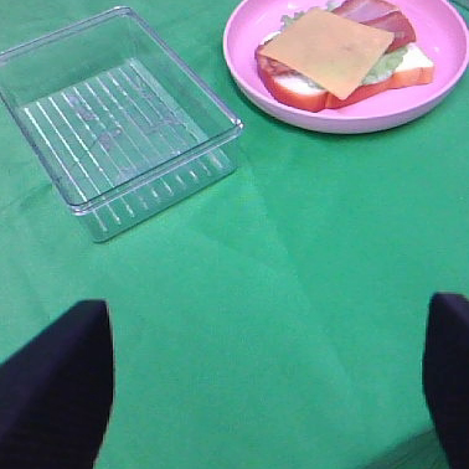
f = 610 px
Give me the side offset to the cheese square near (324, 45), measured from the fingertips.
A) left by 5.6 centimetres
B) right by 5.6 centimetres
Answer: B
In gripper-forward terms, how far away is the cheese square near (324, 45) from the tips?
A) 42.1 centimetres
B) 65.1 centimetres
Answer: A
